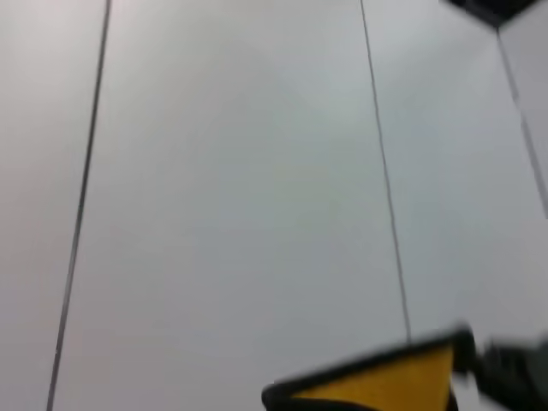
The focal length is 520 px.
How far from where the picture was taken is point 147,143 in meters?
0.551

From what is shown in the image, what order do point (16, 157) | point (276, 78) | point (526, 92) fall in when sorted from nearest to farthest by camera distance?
1. point (16, 157)
2. point (276, 78)
3. point (526, 92)

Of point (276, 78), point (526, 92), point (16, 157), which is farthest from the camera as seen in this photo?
point (526, 92)

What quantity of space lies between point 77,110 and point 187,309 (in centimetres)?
22.7

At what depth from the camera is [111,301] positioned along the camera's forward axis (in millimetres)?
472

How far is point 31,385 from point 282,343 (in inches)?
9.43

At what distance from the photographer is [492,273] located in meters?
0.771

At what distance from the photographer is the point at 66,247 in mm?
470

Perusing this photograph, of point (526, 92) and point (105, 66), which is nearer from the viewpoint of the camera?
point (105, 66)

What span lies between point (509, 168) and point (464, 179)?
0.464 ft

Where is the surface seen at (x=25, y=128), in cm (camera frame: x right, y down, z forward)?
(-22.7, -7.4, 49.1)

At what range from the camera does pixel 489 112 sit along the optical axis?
936 mm

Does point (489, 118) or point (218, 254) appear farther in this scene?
point (489, 118)

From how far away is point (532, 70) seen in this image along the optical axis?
3.374 ft

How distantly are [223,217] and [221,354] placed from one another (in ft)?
0.469

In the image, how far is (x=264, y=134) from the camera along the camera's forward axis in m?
0.634

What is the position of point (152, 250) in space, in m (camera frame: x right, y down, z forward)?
(-0.113, 0.041, 0.509)

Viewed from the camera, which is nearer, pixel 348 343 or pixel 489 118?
pixel 348 343

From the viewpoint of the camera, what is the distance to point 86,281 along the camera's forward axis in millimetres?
468

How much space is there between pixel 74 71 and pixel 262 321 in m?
0.323

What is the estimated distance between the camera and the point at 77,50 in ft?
1.820

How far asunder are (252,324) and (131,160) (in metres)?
0.209

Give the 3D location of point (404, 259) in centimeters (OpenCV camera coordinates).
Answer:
(17.7, 6.7, 68.0)
